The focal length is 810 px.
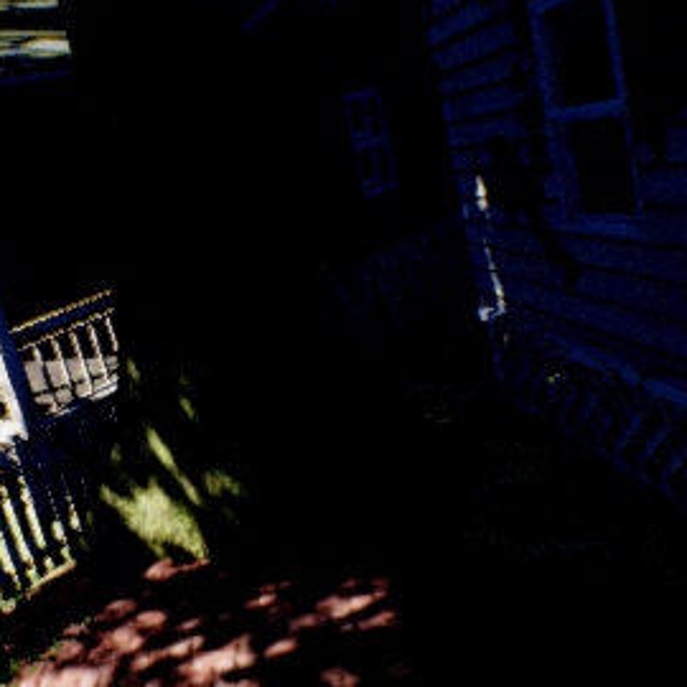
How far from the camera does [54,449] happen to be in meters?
6.95

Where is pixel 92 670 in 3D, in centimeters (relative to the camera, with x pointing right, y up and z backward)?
(-177, -231, -539)

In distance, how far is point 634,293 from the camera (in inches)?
232

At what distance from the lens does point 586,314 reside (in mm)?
6604

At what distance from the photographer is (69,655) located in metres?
5.62

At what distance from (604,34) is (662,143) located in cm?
359

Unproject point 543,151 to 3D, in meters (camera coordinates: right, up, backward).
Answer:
(1.36, 1.39, -6.56)

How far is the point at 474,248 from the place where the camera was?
27.8ft

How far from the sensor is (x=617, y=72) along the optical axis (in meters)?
5.37

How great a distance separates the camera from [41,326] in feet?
26.6

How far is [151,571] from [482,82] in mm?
4922

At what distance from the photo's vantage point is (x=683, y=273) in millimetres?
5313

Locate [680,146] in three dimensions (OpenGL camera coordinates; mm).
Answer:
(1726, 1049, -5017)

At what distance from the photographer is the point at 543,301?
286 inches
